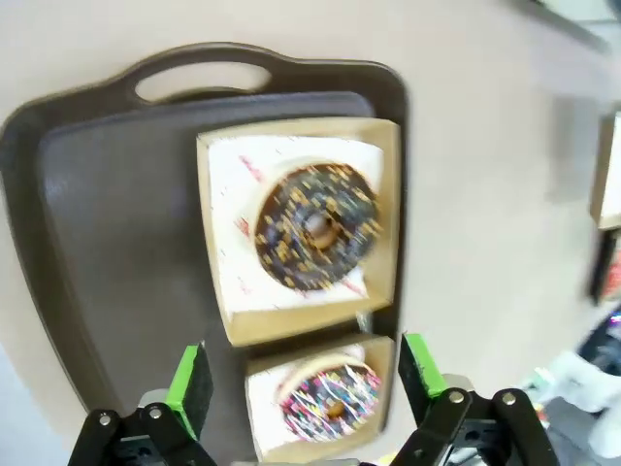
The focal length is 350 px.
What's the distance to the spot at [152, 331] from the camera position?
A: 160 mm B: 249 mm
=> B
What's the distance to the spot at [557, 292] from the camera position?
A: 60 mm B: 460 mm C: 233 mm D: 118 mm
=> B
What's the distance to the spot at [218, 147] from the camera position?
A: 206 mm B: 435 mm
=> A
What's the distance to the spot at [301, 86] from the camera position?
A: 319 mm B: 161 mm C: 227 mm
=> C
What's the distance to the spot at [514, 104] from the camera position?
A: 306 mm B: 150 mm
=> A
